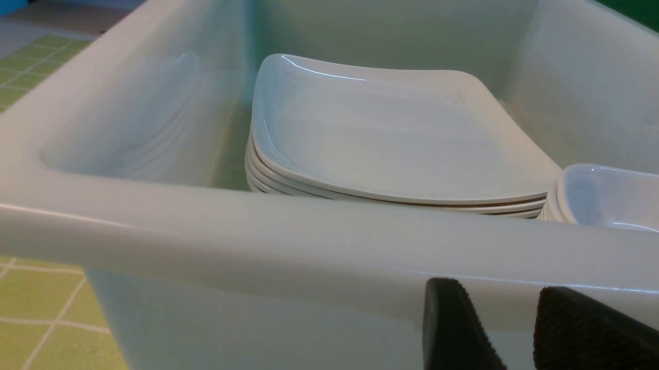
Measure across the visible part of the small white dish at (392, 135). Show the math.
True size ≈ 23.5 cm
Edge pixels: (252, 120), (537, 147)
Apparent size = √((537 - 252)² + (147 - 120)²) = 286 px
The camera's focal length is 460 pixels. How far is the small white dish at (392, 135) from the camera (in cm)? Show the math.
Distance = focal length · true size / apparent size = 460 · 23.5 / 286 = 37.8 cm
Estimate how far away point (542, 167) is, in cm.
35.9
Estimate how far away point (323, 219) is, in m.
0.130
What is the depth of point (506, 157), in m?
0.381
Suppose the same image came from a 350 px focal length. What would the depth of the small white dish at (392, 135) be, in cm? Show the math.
Distance = focal length · true size / apparent size = 350 · 23.5 / 286 = 28.8 cm
